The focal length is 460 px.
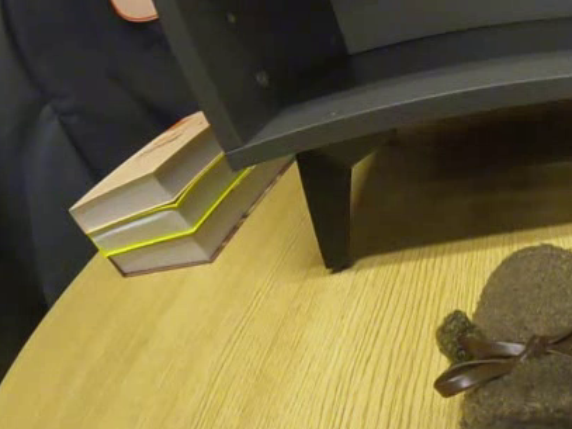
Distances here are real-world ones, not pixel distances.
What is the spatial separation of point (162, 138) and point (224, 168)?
0.138m

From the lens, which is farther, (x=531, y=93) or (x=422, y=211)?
(x=422, y=211)

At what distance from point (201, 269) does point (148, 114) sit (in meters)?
0.535

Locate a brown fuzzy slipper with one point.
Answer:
(551, 362)

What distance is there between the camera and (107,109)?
33.75 inches

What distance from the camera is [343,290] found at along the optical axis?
301 millimetres

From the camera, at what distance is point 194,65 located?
0.803 ft

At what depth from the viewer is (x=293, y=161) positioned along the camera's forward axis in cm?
54.8

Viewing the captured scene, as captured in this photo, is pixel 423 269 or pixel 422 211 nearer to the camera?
pixel 423 269

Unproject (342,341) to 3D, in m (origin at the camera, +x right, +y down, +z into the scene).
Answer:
(0.031, 0.084, 0.257)

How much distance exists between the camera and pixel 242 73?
274 mm

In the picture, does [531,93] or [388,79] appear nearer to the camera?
[531,93]

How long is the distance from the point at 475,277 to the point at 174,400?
8.51 inches

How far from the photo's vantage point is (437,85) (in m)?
0.233

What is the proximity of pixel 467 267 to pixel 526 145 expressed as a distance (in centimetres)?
19.6

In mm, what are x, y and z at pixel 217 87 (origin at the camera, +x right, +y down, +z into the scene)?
(-43, -81, 251)

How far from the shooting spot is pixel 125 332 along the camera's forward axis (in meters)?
0.393

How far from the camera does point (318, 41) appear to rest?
0.385 m
